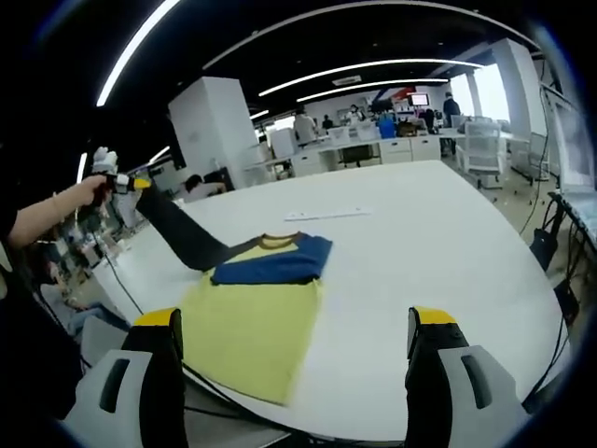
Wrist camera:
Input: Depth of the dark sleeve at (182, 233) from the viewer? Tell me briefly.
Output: The camera is separated from the dark sleeve at (182, 233) by 47.5cm.
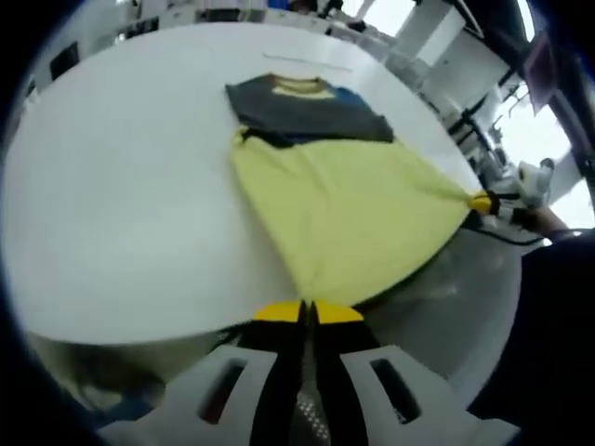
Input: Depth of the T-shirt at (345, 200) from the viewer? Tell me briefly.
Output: The camera is separated from the T-shirt at (345, 200) by 22.5cm.
